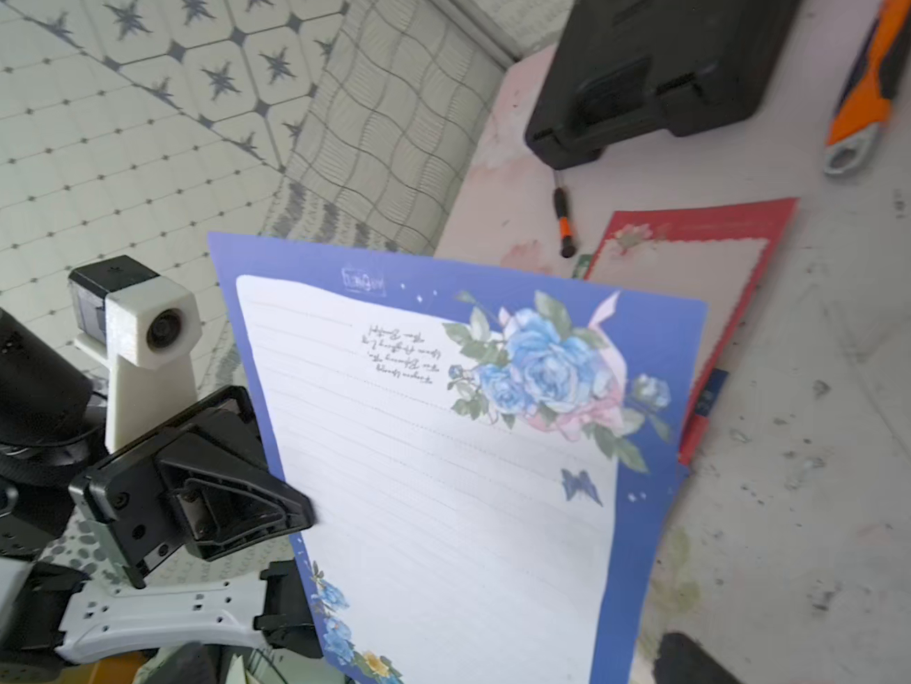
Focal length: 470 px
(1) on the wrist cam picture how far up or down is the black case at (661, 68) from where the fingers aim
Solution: Moving 5.5 in up aligns it.
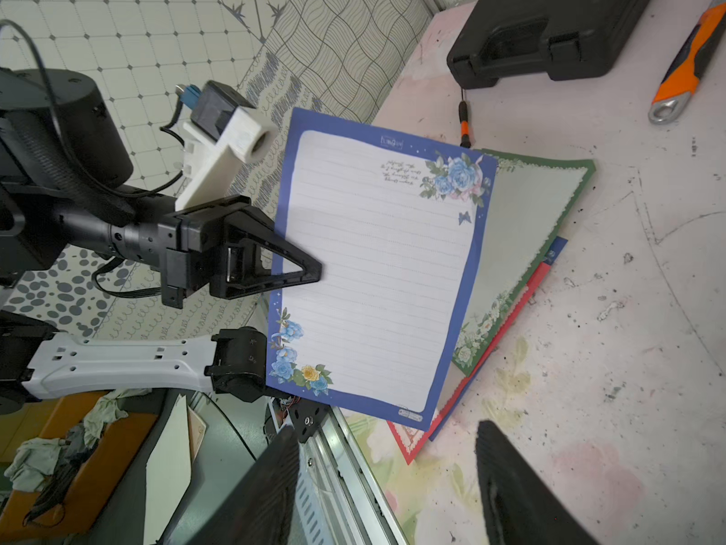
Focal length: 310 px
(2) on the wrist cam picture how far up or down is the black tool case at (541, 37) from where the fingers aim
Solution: Moving 6.0 in up aligns it.
